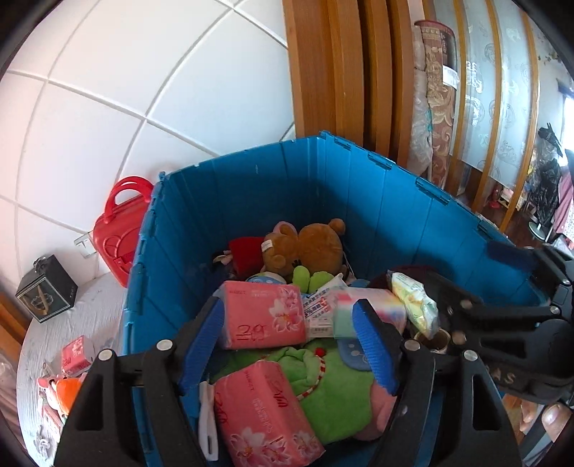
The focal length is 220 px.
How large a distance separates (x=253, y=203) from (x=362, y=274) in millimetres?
305

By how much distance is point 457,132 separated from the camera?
2.524 feet

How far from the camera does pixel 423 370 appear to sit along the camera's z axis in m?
0.053

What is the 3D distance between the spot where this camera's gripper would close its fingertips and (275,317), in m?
0.156

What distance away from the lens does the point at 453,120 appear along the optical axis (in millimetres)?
697

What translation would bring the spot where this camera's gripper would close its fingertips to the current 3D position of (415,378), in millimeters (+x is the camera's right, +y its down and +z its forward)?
(40, 7, -80)

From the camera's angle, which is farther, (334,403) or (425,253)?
(425,253)

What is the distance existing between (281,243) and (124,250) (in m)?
0.410

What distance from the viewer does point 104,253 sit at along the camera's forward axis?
43.2 cm

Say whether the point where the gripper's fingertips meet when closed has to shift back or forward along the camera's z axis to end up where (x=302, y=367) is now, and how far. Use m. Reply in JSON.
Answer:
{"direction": "forward", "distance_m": 0.090}

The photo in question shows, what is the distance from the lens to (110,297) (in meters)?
0.520

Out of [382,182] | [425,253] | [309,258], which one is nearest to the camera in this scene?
[425,253]

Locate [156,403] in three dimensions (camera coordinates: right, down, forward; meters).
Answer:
(-0.039, 0.048, 0.044)

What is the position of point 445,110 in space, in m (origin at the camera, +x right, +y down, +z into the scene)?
(0.690, -0.579, 0.639)

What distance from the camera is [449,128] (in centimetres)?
69.1

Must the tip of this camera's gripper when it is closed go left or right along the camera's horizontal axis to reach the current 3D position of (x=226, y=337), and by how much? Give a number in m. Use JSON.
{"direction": "left", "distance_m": 0.070}

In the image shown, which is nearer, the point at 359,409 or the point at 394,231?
the point at 359,409

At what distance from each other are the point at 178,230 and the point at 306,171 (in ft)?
1.089

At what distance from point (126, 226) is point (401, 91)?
0.951 metres

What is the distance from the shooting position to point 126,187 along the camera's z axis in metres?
0.434

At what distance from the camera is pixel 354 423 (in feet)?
0.488

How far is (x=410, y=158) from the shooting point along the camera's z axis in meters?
0.758

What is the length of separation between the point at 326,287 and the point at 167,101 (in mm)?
603

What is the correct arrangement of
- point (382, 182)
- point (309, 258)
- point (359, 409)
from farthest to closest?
1. point (309, 258)
2. point (382, 182)
3. point (359, 409)

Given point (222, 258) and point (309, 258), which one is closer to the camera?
point (309, 258)

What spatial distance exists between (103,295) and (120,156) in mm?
443

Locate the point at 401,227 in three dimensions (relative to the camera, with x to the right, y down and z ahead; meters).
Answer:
(0.186, -0.025, 0.321)
